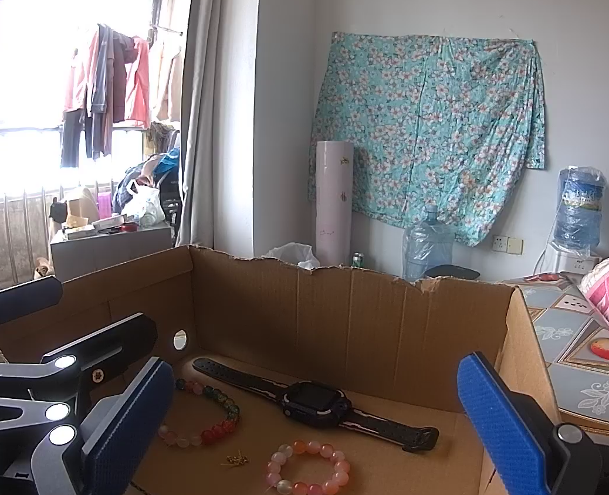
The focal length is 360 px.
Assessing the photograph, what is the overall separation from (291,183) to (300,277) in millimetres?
2202

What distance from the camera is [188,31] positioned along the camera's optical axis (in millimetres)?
1917

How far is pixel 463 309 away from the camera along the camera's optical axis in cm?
28.5

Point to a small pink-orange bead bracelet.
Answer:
(308, 469)

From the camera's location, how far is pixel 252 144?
205.7 centimetres

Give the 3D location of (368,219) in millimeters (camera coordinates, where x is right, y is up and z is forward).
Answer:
(468, 205, 2597)

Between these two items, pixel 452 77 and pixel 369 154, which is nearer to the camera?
pixel 452 77

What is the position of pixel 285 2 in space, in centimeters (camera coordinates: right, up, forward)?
(-14.0, 168.1, 205.6)

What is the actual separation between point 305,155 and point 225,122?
0.711 metres

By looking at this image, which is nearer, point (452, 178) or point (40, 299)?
point (40, 299)

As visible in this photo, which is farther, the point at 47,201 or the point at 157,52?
the point at 157,52

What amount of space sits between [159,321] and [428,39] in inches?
98.10

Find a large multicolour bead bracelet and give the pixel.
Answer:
(208, 434)

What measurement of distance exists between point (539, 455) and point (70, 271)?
1803 millimetres

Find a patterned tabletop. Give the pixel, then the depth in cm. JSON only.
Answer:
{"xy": [599, 377], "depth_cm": 28.5}

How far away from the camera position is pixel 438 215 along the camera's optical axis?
230.3 cm

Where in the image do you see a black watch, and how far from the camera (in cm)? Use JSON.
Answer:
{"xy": [314, 402], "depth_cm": 30.5}

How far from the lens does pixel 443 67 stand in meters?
2.071

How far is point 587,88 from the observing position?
1.589 metres

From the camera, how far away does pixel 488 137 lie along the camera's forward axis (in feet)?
6.670

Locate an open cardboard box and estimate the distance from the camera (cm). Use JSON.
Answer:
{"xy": [364, 320], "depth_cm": 32.8}

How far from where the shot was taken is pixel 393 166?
2.405m
